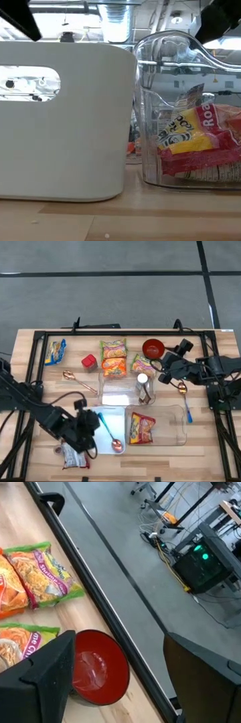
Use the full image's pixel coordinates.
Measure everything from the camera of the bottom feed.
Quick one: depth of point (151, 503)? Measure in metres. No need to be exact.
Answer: 3.44 metres.
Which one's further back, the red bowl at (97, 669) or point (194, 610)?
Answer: Point (194, 610).
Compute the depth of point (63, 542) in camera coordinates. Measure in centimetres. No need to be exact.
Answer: 51 centimetres.
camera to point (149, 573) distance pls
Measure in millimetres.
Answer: 2504 millimetres.
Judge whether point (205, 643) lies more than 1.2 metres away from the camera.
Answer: Yes.
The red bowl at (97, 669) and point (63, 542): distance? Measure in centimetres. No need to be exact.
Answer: 32 centimetres.
